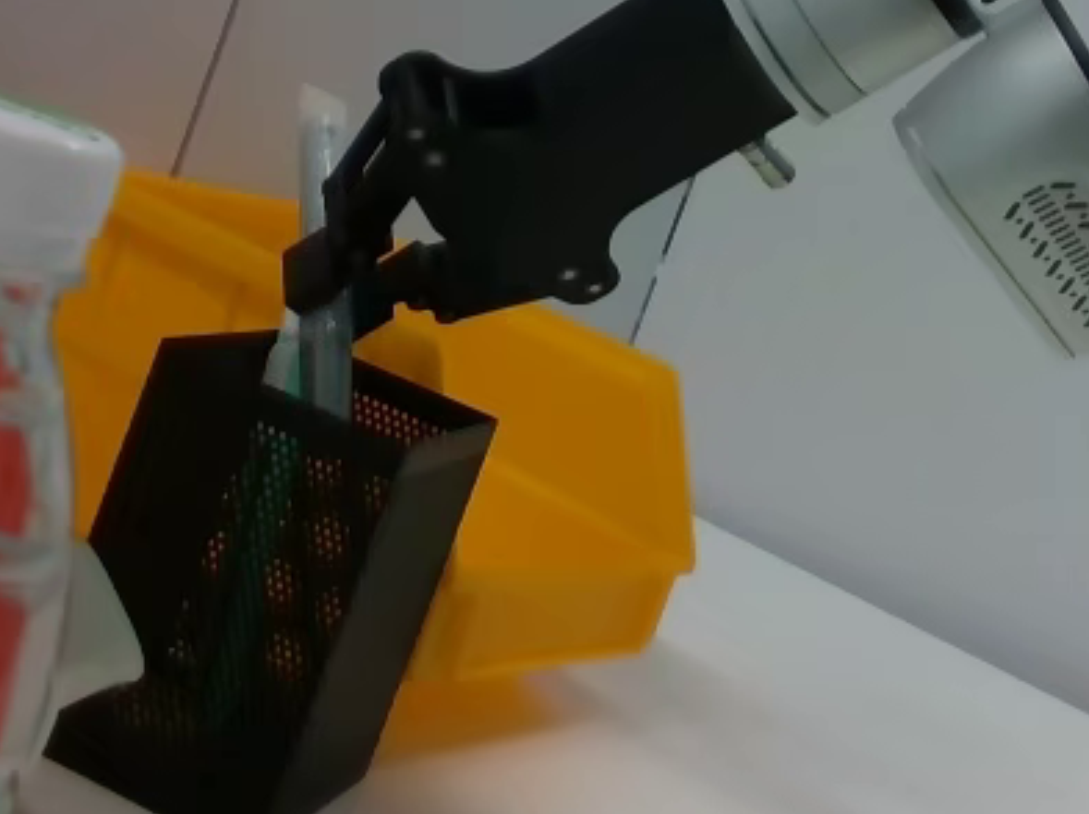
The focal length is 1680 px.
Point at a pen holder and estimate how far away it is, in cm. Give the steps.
Pixel: (270, 538)
Edges: (94, 531), (410, 649)
Apparent size = sqrt((410 - 94)**2 + (649 - 531)**2) = 337 px
Real size ~ 9.1 cm
Distance = focal length * real size / apparent size = 1680 * 9.1 / 337 = 45.4 cm
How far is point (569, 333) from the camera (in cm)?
62.9
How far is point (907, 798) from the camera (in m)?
0.629
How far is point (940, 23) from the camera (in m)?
0.409
